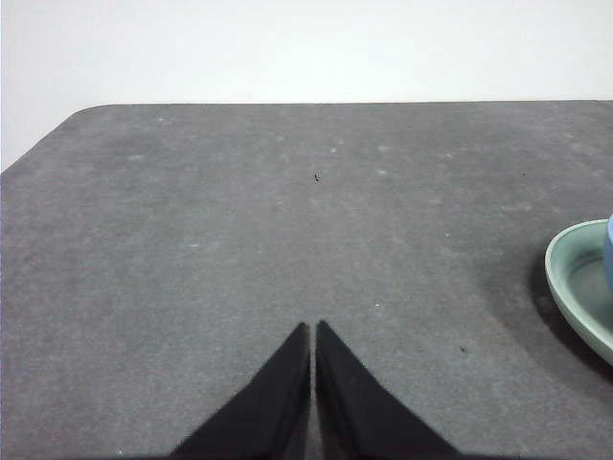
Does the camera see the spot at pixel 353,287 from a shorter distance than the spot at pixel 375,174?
yes
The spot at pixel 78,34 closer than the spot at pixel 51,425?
no
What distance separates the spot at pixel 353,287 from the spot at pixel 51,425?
20 cm
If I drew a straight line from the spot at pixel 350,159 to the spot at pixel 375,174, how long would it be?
5 cm
